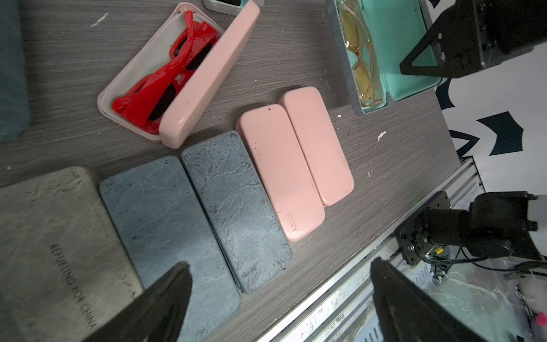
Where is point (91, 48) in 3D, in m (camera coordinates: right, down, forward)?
(-0.195, -0.113, 0.199)

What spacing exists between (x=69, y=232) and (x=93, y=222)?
0.015 m

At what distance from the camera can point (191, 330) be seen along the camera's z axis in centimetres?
16.9

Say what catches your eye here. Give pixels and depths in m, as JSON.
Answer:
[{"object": "grey lettered case", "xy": [53, 237], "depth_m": 0.141}, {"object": "open pink case", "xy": [207, 74], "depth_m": 0.165}]

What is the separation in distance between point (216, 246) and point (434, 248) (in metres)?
0.432

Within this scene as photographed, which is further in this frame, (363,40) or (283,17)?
(283,17)

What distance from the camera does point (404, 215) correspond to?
37.8 cm

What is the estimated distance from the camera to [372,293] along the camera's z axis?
0.307m

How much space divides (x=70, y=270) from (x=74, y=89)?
0.156 metres

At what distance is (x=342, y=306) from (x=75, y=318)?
29.7cm

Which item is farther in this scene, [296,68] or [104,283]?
[296,68]

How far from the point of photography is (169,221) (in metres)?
0.175

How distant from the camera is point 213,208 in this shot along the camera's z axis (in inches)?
7.68

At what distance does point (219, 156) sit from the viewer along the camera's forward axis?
206 millimetres

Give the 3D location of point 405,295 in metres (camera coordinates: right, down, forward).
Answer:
(0.047, 0.046, 0.071)

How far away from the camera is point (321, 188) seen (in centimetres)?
26.2

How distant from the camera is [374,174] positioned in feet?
1.173
